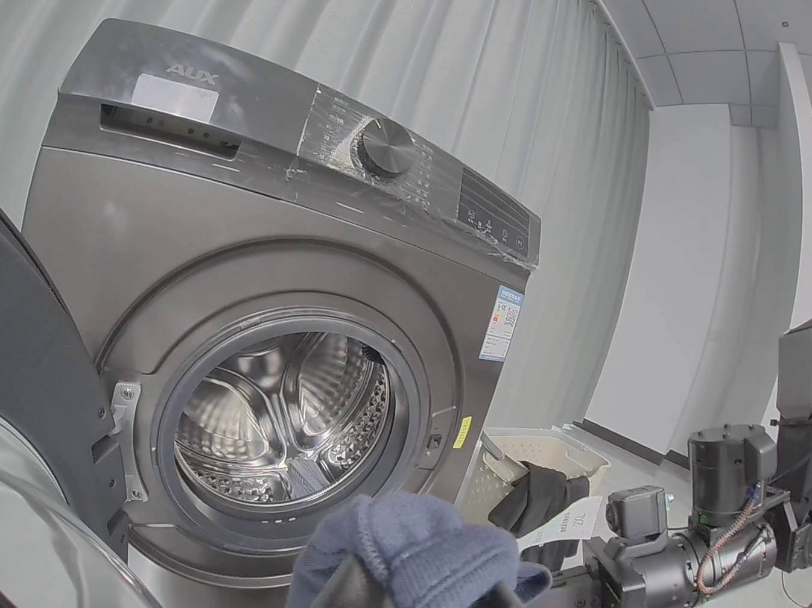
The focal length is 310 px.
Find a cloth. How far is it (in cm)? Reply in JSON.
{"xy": [540, 495], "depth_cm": 64.1}
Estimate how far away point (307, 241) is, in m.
0.28
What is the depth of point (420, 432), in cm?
43.3
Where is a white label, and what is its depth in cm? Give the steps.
Location: (496, 344)
Opposite edges: (491, 359), (512, 290)
Span in pixels = √((512 - 491)² + (359 - 290)²) = 72 px
Real span ≈ 11.1 cm
Depth = focal length · real span / span in pixels = 310 · 11.1 / 72 = 47.8 cm
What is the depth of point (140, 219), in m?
0.19
